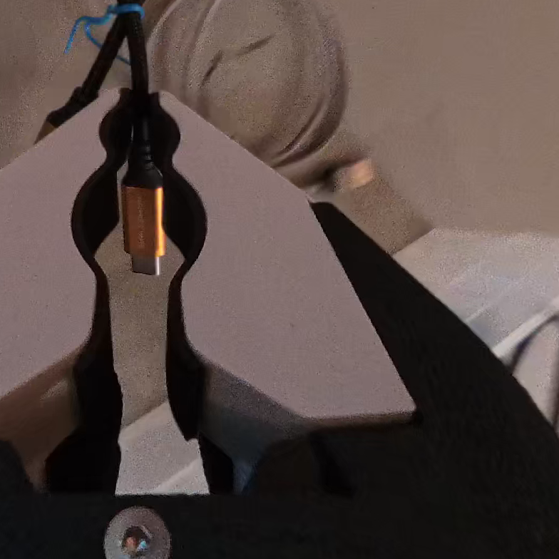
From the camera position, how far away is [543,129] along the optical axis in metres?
0.419

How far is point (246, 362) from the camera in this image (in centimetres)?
7.5

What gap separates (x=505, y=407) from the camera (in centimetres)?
7.8

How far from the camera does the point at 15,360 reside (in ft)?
0.226

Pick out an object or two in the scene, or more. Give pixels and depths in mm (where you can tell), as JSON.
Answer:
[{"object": "blue tie", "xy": [110, 13]}, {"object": "orange plug", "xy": [143, 224], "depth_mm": 133}]

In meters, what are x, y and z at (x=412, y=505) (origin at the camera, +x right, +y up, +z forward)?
(0.011, -0.021, 0.067)

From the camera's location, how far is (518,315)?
0.896 ft

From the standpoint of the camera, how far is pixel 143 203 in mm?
131

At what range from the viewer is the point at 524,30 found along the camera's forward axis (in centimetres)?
38.8

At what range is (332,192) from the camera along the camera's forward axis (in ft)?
1.072
